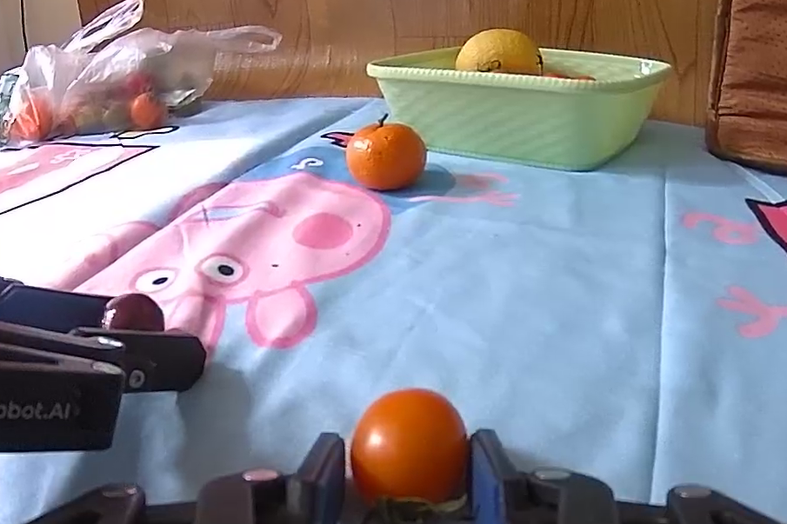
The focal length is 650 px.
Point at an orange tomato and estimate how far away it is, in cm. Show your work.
Position in the image: (410, 437)
Edges: (408, 498), (410, 388)
Apparent span = √((410 - 408)² + (498 - 388)²) = 110 px
True span ≈ 2.3 cm
Distance = focal length · true span / apparent span = 650 · 2.3 / 110 = 13.6 cm
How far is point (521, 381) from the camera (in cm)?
19.5
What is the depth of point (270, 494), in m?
0.093
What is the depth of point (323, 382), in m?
0.200
